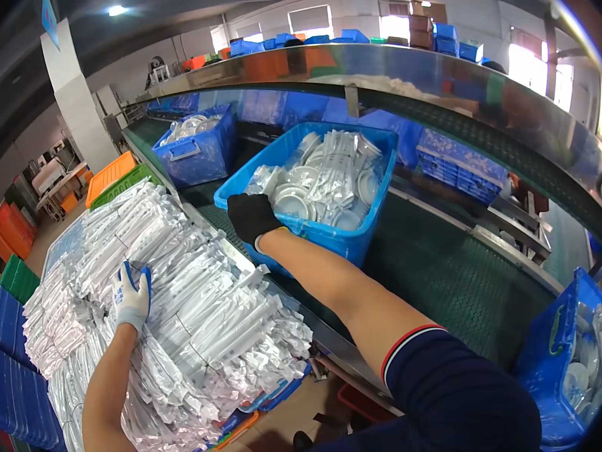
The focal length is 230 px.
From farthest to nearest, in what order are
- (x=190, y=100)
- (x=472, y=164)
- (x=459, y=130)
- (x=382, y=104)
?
(x=190, y=100), (x=472, y=164), (x=382, y=104), (x=459, y=130)

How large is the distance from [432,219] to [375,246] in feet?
0.910

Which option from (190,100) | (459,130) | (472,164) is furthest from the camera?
(190,100)

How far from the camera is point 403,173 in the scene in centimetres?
98.1

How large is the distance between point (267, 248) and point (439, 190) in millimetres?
841

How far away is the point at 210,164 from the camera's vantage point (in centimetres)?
108.4

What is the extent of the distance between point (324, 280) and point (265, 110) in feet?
4.082

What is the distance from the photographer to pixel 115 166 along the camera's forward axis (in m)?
1.126

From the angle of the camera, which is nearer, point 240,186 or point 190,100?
point 240,186

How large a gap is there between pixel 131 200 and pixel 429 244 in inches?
40.94

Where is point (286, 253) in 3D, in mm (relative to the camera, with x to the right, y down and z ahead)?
(-24, 44, 373)

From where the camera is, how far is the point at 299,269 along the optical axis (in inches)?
13.70

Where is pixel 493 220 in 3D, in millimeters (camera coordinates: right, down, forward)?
(1062, -50, 941)

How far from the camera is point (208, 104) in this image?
1.709m

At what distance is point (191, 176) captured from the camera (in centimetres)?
111.3

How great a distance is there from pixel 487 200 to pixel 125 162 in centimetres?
190.2

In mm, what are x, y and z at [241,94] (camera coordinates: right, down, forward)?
(-413, -945, 1414)

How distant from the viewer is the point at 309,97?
1.060m

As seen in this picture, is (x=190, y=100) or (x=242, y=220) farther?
(x=190, y=100)

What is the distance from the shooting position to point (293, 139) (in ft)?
2.666

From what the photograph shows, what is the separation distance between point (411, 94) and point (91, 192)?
1.913 meters

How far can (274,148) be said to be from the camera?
2.368 ft
